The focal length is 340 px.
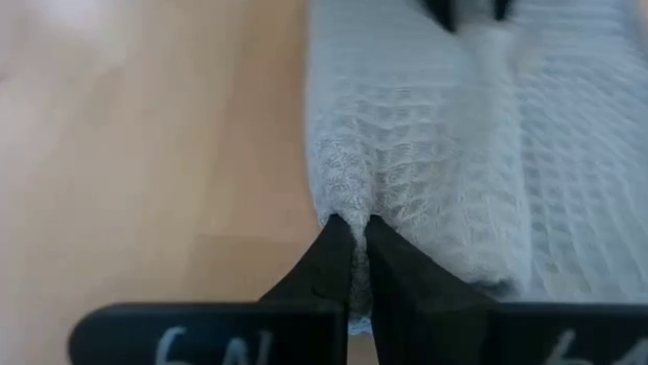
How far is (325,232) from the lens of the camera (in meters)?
0.093

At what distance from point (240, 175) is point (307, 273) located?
0.166 feet

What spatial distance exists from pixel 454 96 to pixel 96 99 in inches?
5.27

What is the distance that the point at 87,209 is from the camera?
0.105 m

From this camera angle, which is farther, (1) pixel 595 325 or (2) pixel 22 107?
(2) pixel 22 107

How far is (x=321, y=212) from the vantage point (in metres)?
0.108

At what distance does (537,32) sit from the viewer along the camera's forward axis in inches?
6.12

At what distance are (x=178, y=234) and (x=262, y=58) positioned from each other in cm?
6.9

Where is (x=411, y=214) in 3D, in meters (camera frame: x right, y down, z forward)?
(0.029, 0.011, 0.113)

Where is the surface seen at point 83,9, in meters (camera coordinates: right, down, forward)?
(-0.094, -0.068, 0.132)

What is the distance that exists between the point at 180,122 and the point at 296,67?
1.80 inches

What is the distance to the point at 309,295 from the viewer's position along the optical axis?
0.198ft

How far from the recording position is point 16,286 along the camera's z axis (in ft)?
0.310

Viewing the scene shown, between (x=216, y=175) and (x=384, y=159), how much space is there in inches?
2.21

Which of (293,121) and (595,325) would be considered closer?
(595,325)

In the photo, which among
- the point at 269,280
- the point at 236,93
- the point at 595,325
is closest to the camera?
the point at 595,325

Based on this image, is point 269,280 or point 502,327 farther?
point 269,280

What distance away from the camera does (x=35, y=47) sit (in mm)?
125

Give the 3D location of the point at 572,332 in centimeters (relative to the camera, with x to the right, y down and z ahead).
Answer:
(2.6, 1.6, 3.5)

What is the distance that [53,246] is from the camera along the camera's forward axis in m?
0.100

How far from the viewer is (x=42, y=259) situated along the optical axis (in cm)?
9.9

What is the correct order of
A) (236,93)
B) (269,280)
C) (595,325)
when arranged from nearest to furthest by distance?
(595,325)
(269,280)
(236,93)
